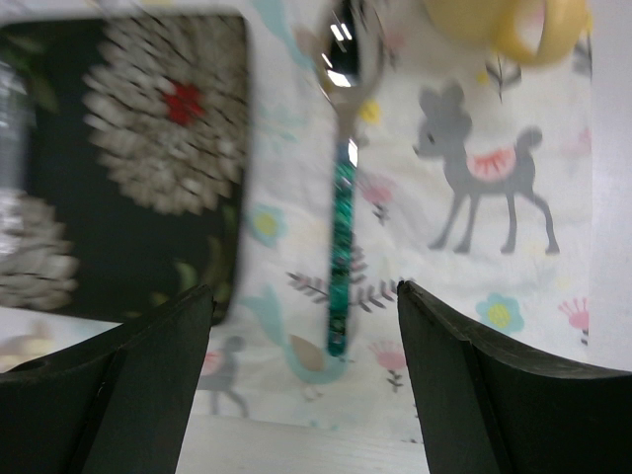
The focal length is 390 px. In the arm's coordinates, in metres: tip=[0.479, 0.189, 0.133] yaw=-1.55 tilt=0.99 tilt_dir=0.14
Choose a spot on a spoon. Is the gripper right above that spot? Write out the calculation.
Spoon: at (350, 56)
Where the gripper would land: (335, 286)
Gap right in the picture ≈ 0.015 m
Gap up in the picture ≈ 0.129 m
Picture right, in the arm's axes = (cos(yaw), sin(yaw)) = (cos(-1.55), sin(-1.55)) = (0.021, -1.000)
Picture up, in the arm's axes = (-sin(yaw), cos(yaw)) = (1.000, 0.021)
Move = gap right × picture right + gap up × picture up = 0.015 × (0.021, -1.000) + 0.129 × (1.000, 0.021) = (0.129, -0.012) m
New position = tip + move = (0.479, 0.189) + (0.129, -0.012) = (0.608, 0.177) m
Distance to move = √(0.129² + (-0.012)²) = 0.130 m
Lined up (within 0.02 m)? 0.130 ≥ 0.02, so no
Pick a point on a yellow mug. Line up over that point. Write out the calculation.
Yellow mug: at (475, 22)
Where the gripper would land: (335, 286)
Gap right in the picture ≈ 0.080 m
Gap up in the picture ≈ 0.133 m
Picture right, in the arm's axes = (cos(yaw), sin(yaw)) = (cos(-1.55), sin(-1.55)) = (0.021, -1.000)
Picture up, in the arm's axes = (-sin(yaw), cos(yaw)) = (1.000, 0.021)
Move = gap right × picture right + gap up × picture up = 0.080 × (0.021, -1.000) + 0.133 × (1.000, 0.021) = (0.135, -0.077) m
New position = tip + move = (0.479, 0.189) + (0.135, -0.077) = (0.614, 0.112) m
Distance to move = √(0.135² + (-0.077)²) = 0.155 m
Lined up to begin with (within 0.02 m)? 0.155 ≥ 0.02, so no
